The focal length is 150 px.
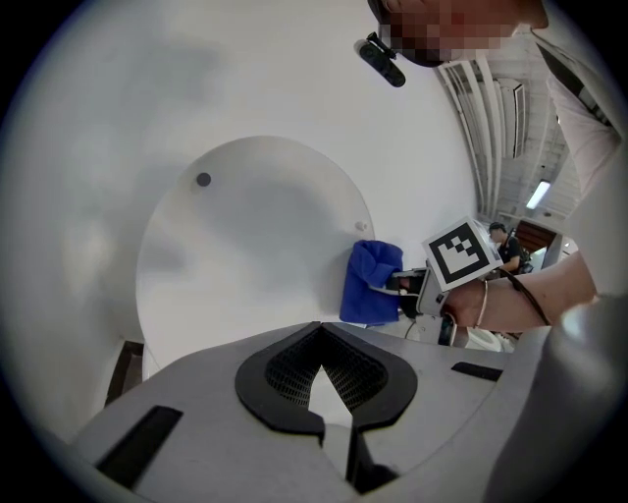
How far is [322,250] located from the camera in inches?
9.91

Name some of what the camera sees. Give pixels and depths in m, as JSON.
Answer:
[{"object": "cloth", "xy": [368, 284], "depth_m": 0.238}]

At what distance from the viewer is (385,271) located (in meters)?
0.213

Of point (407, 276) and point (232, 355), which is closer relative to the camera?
point (232, 355)

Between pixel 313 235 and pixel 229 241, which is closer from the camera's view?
pixel 229 241

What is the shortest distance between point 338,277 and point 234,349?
238 millimetres

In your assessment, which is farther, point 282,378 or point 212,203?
point 212,203

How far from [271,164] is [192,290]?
0.199 meters

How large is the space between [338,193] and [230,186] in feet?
0.543

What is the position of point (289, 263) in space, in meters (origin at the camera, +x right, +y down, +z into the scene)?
(-0.043, 0.021, 0.233)

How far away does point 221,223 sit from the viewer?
15.9 centimetres

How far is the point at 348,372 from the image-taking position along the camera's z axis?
73 millimetres

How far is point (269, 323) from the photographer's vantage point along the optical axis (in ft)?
0.785

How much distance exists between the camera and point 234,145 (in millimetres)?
144

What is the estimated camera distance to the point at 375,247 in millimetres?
247

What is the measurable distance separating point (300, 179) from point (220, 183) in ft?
0.356

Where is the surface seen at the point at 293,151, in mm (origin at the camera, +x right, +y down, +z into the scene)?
(-33, -142, 188)

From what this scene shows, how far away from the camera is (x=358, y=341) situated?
0.077m
